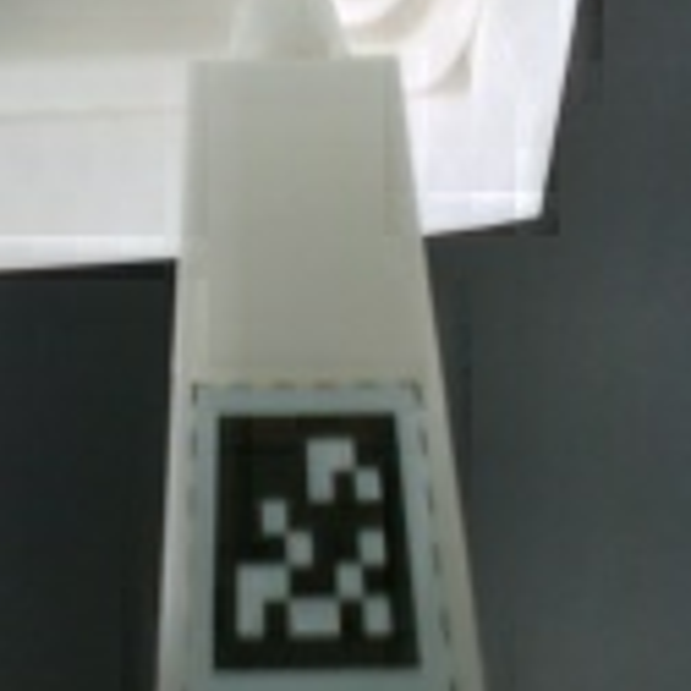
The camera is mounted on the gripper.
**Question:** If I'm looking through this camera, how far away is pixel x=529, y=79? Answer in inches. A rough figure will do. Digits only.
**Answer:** 7

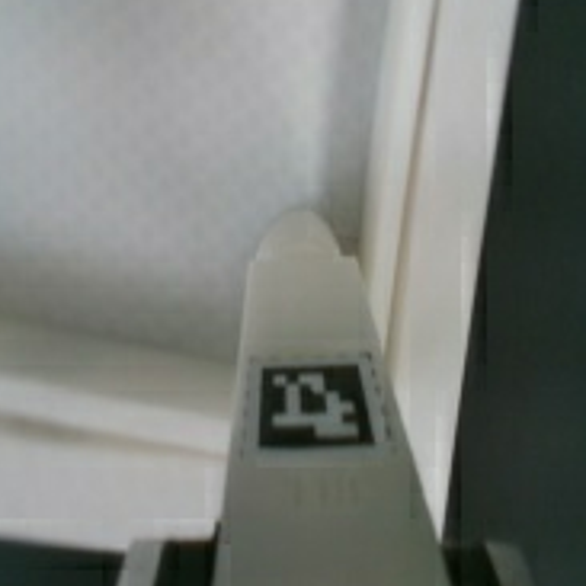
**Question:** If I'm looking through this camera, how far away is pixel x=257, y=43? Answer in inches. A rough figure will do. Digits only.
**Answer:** 6

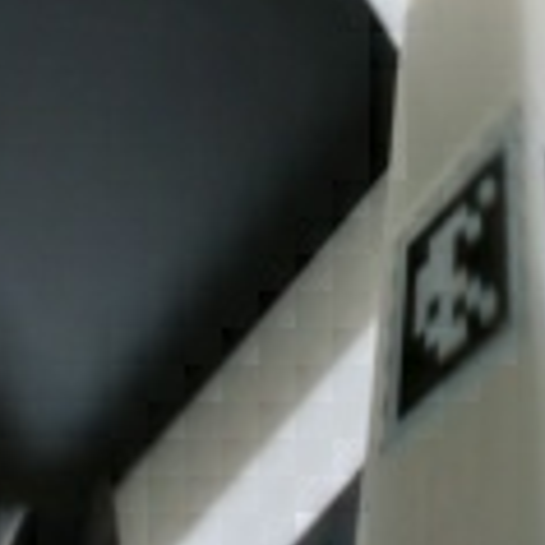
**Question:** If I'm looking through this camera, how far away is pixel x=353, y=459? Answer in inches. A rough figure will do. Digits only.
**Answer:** 8

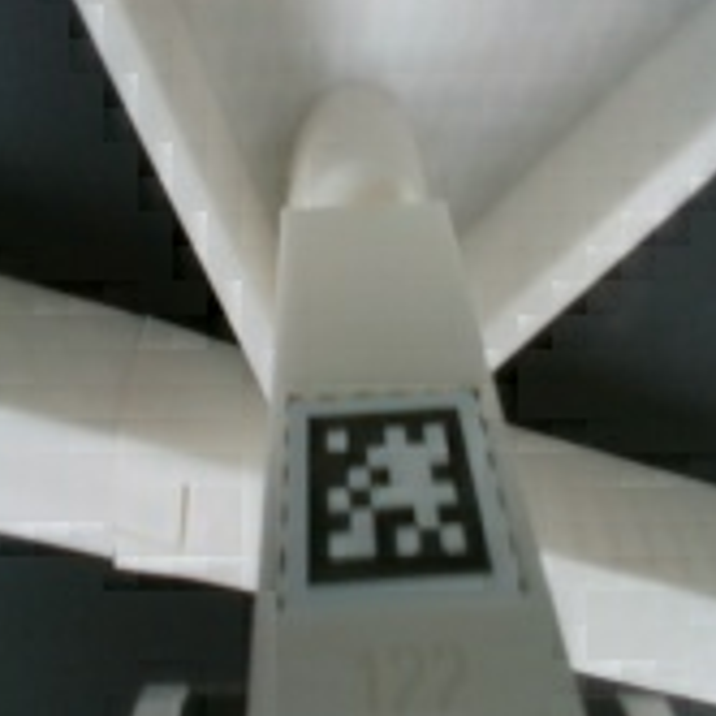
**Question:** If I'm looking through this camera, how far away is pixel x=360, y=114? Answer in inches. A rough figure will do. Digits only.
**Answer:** 6

